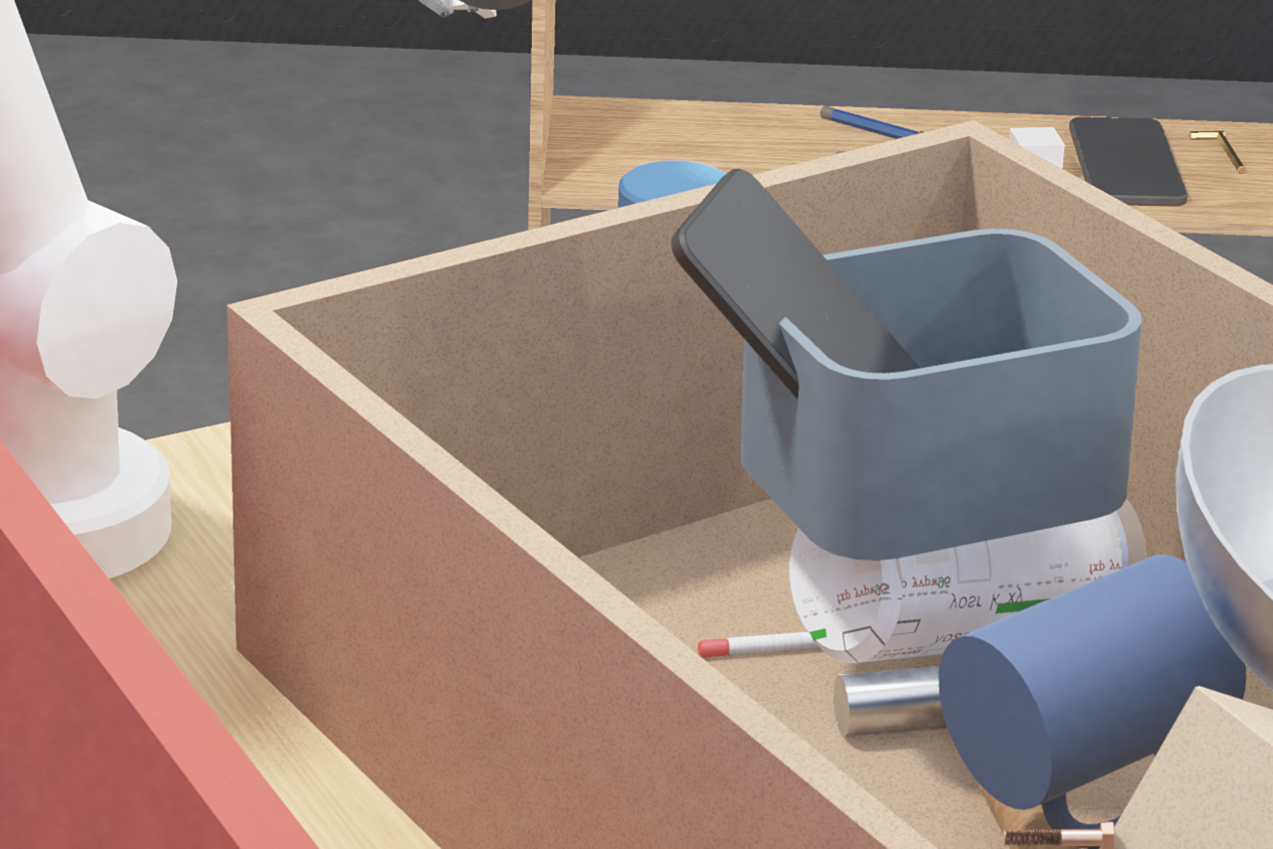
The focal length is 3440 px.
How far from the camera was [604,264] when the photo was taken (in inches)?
60.30

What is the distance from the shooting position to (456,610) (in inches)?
52.39

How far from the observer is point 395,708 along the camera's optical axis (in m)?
1.399

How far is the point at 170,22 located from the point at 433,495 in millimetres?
3198

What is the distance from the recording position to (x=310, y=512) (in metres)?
1.422

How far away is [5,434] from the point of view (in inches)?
60.98

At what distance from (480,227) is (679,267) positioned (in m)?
2.425

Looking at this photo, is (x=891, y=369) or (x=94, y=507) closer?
(x=891, y=369)

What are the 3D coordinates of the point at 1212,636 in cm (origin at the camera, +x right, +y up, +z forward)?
(22.4, -8.2, 133.5)

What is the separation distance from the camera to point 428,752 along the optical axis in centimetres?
138.3

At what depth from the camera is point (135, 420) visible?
353.0cm

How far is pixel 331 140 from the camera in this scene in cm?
417.3

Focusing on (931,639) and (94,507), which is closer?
(931,639)

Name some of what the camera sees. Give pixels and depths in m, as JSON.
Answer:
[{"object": "mug", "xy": [1082, 684], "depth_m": 1.307}]

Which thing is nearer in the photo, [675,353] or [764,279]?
[764,279]

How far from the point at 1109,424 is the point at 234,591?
1.356ft

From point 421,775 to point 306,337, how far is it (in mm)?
197

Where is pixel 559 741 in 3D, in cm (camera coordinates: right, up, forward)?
(-2.9, -11.8, 128.5)
